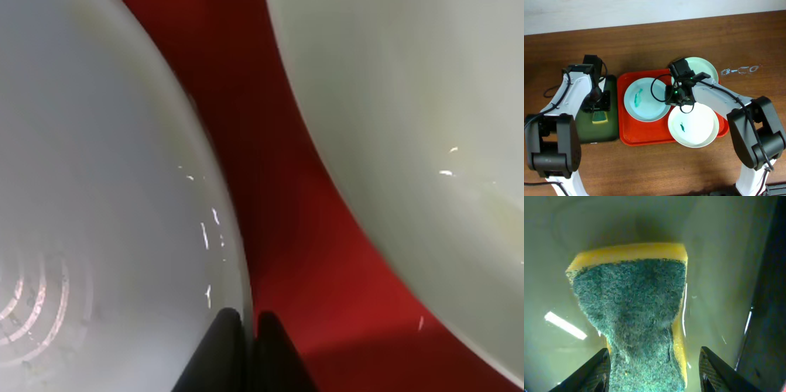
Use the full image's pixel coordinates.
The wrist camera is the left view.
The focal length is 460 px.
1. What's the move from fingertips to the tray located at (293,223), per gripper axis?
Head 11 millimetres to the right, 17 millimetres up and 16 millimetres forward.
